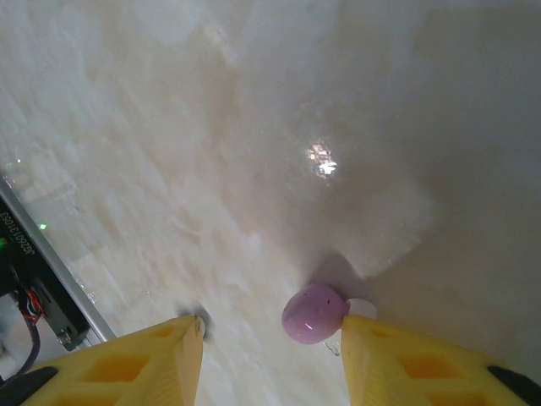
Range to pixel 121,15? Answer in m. 0.110 m
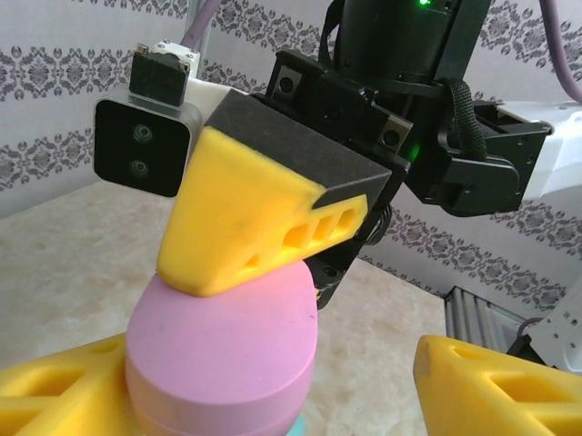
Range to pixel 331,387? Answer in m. 0.464 m
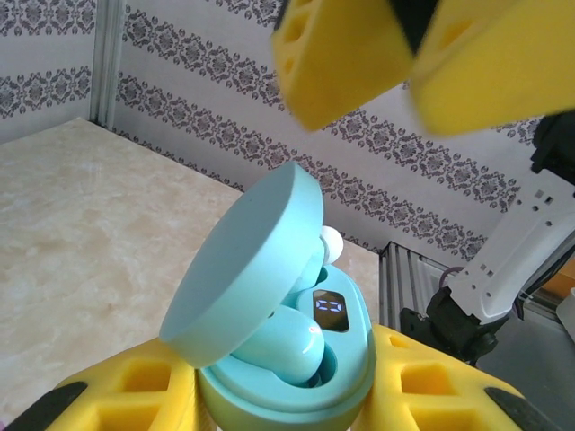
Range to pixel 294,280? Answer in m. 0.063 m
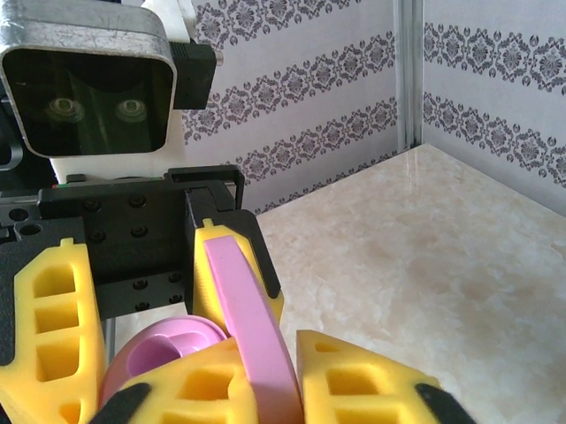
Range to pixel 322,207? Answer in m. 0.685 m
